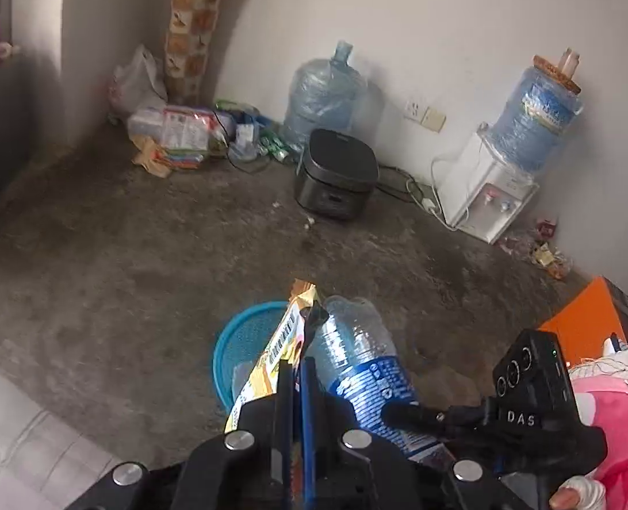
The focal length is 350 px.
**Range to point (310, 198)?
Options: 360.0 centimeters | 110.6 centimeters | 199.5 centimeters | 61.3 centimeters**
110.6 centimeters

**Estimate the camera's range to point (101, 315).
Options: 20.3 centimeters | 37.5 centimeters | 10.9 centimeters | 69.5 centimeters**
69.5 centimeters

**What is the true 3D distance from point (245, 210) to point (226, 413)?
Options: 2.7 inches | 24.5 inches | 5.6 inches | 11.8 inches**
24.5 inches

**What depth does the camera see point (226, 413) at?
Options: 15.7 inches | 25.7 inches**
25.7 inches

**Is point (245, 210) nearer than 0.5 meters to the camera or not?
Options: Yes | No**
No

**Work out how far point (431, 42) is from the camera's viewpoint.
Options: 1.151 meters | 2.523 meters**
1.151 meters

